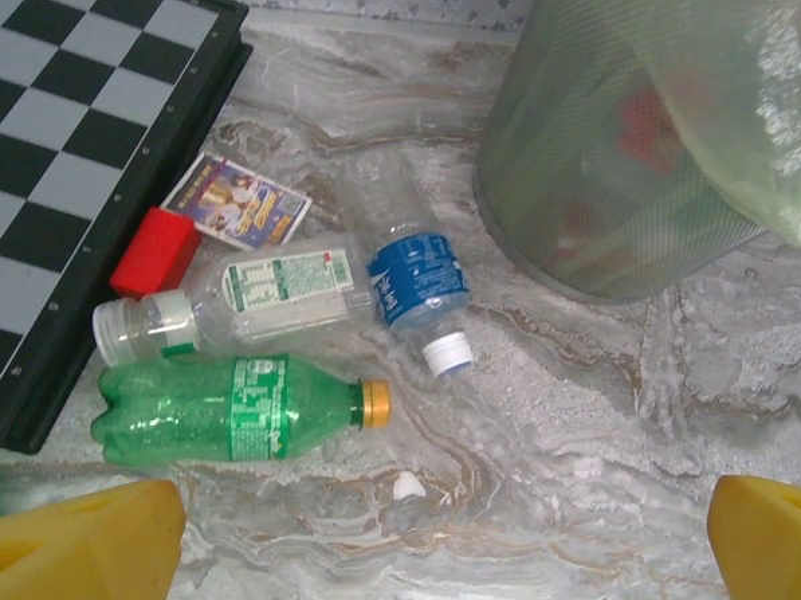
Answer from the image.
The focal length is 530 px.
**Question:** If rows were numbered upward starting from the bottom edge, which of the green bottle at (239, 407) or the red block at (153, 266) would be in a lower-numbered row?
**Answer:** the green bottle

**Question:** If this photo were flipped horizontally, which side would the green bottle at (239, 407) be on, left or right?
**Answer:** right

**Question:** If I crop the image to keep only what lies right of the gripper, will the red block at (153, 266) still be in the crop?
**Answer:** no

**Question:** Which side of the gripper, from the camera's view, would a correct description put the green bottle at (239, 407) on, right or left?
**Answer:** left

